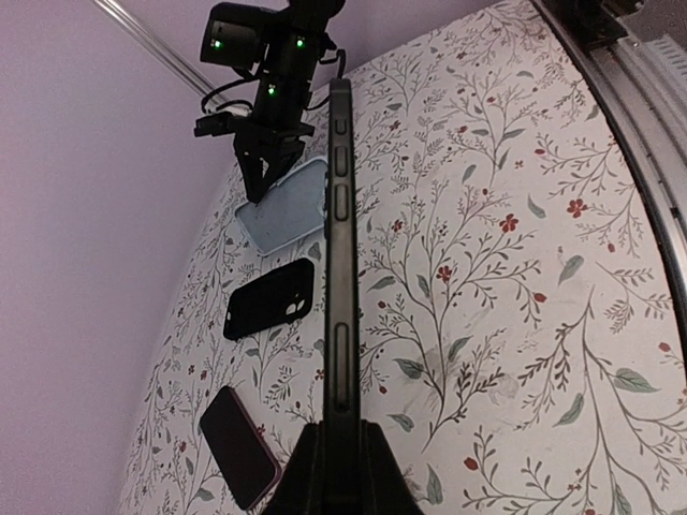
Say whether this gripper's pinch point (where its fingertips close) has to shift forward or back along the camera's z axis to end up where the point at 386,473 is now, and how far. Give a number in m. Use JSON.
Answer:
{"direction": "back", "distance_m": 0.027}

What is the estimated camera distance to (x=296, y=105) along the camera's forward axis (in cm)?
36.9

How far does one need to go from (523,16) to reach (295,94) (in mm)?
395

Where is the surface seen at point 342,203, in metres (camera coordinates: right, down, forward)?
(0.001, -0.013, 0.096)

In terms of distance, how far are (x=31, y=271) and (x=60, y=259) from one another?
0.195 feet

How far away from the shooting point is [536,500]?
0.573 ft

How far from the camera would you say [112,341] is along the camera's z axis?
0.545 meters

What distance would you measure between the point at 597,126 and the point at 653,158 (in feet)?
0.227

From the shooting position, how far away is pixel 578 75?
32.1 centimetres

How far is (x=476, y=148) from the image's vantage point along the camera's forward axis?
36.8 cm

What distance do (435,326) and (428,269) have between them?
57 mm

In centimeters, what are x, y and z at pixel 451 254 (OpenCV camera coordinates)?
(10.1, 0.2, 32.2)

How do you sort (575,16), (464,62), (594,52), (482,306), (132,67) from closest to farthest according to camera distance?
(482,306)
(594,52)
(575,16)
(464,62)
(132,67)

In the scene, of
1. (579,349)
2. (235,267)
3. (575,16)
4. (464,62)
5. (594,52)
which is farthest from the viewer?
(235,267)

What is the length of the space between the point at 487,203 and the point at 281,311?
0.843ft

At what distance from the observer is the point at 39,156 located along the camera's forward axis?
1.610 feet

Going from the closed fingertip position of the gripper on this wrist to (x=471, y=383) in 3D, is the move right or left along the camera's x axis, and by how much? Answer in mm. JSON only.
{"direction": "right", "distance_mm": 98}

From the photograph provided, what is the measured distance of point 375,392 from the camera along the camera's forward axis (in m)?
0.297

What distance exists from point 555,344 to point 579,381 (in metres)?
0.033

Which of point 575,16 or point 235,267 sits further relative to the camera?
point 235,267

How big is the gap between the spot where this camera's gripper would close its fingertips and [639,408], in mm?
206

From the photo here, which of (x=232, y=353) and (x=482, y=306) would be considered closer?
(x=482, y=306)

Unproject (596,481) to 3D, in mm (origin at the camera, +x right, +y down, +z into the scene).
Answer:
(159, 142, 157)

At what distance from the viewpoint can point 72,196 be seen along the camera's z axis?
0.538 meters

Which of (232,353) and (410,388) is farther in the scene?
(232,353)

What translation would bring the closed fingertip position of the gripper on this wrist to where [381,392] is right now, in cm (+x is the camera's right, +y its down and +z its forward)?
(3.5, 6.6, 19.9)

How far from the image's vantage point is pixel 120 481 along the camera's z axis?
1.530 feet
